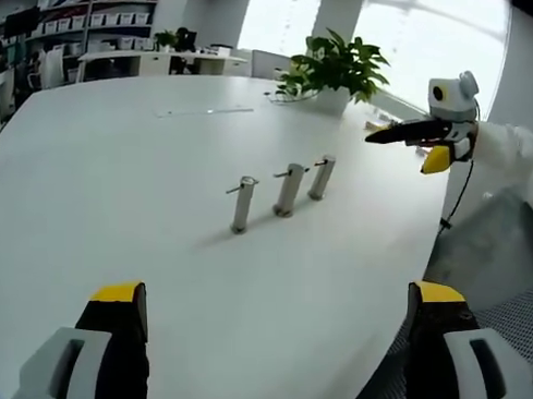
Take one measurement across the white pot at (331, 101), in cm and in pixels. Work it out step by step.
Physical span: about 12.9 cm
Edge pixels: (317, 95), (347, 104)
Span in the image = sqrt((347 - 317)^2 + (104 - 95)^2) = 31 px
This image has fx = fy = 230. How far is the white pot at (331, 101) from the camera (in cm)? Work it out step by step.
Depth = focal length * physical span / span in the image = 230 * 12.9 / 31 = 95.7 cm
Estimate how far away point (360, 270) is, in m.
0.24
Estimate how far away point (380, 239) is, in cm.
29.3
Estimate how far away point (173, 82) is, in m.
0.82
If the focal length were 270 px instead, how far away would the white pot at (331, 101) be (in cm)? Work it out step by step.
Depth = focal length * physical span / span in the image = 270 * 12.9 / 31 = 112.4 cm
